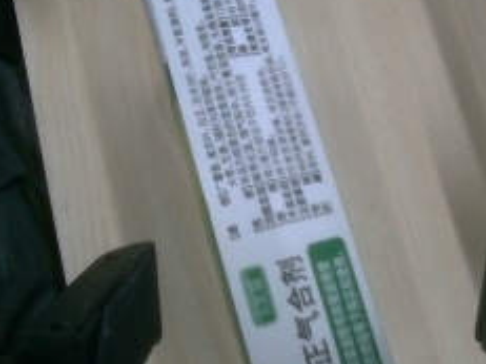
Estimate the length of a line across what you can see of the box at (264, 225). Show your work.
Actual size ≈ 2.6 cm
Edges: (214, 240), (340, 204)
Apparent size = √((340 − 214)² + (240 − 204)²) = 131 px
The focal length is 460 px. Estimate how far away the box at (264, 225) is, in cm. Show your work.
Depth = focal length × actual size / apparent size = 460 × 2.6 / 131 = 9.1 cm
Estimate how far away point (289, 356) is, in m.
0.087
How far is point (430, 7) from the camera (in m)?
0.212
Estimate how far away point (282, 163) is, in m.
0.094
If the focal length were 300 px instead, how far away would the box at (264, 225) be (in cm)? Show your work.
Depth = focal length × actual size / apparent size = 300 × 2.6 / 131 = 6.0 cm
